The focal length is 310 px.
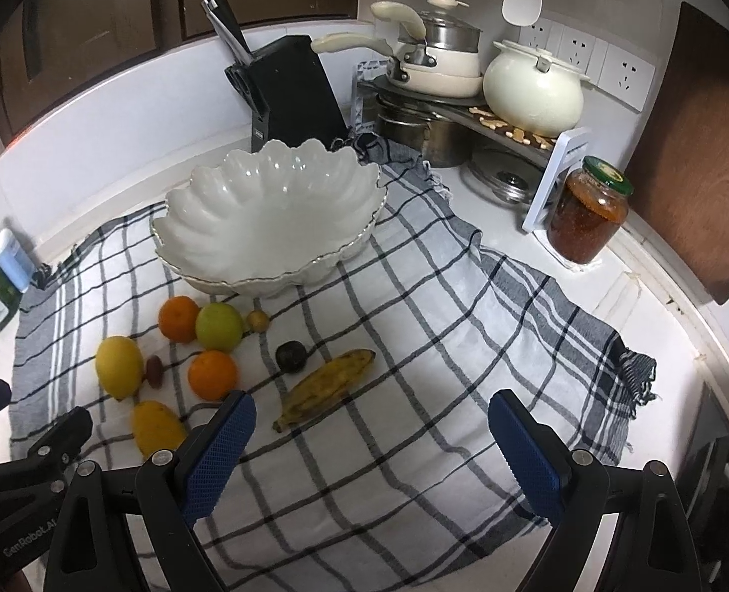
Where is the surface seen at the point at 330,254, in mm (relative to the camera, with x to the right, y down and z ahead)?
(-30, -36, 266)

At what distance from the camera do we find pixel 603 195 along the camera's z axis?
29.2 cm

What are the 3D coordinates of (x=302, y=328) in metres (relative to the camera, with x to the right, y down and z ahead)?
(-0.062, 0.032, 0.303)

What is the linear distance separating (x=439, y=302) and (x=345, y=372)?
137mm

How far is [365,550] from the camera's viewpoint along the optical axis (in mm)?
177

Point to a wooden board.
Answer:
(703,151)

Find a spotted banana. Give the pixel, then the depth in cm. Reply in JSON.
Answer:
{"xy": [325, 387], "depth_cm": 24.2}

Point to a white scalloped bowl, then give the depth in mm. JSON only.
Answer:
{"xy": [266, 216], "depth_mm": 402}

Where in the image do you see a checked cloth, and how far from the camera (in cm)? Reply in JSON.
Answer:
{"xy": [417, 361], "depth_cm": 28.5}

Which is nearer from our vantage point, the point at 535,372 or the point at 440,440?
the point at 440,440

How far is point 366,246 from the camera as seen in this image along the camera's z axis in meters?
0.38

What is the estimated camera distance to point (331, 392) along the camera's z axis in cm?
24.2

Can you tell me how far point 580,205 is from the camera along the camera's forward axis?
32.3 centimetres

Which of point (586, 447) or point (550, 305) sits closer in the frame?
point (586, 447)

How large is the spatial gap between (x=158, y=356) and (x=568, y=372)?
439 mm

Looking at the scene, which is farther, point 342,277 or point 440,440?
point 342,277

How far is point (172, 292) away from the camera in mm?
326

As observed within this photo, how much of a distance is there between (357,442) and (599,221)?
39.3 cm

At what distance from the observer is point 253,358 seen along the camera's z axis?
28.0cm

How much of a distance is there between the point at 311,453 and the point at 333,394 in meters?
0.05

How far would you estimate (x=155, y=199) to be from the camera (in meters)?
0.45
